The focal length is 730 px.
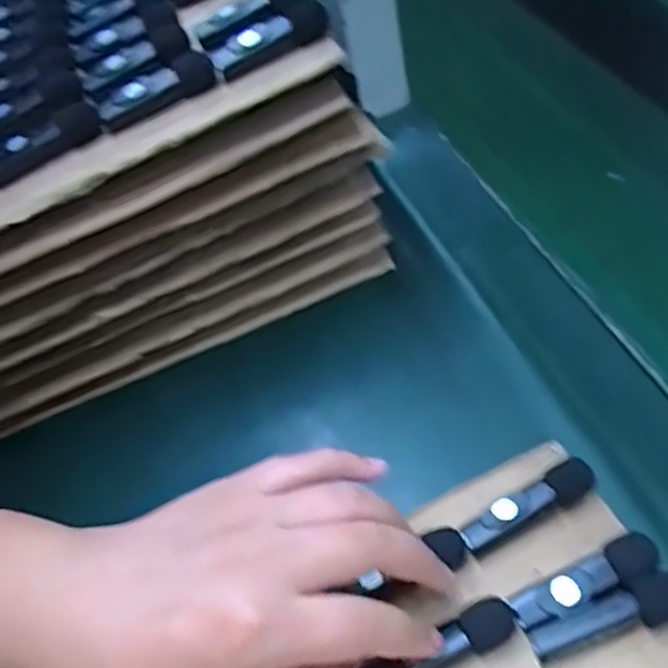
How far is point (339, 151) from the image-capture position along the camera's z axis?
41.6 centimetres

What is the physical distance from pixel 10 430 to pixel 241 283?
0.562ft

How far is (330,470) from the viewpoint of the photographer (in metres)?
0.296

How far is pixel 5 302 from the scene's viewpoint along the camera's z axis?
1.350 feet

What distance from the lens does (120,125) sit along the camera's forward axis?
0.401m

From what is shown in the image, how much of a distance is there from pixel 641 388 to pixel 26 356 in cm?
34.8

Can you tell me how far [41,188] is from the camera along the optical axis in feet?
1.288

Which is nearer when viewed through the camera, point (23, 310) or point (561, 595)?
point (561, 595)

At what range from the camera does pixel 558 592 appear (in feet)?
0.937

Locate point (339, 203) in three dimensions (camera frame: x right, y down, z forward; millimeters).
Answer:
(4, -77, 442)

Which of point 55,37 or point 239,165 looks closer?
point 239,165

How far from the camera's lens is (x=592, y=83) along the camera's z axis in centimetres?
82.6

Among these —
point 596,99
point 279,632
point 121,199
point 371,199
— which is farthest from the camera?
point 596,99

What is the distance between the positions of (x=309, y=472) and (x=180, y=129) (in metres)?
0.204

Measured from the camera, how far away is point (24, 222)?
0.390 metres

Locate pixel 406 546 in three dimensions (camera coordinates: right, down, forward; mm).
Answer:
(27, 80, 272)

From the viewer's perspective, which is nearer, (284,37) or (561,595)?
(561,595)

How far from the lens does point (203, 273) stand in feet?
1.452

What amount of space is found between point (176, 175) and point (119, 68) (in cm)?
7.3

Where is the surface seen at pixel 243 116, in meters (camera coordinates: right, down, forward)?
(-0.046, -0.112, 0.389)

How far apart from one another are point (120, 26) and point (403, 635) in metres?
0.370

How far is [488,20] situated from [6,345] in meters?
0.585

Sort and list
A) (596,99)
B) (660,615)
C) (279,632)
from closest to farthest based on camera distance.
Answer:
(279,632), (660,615), (596,99)
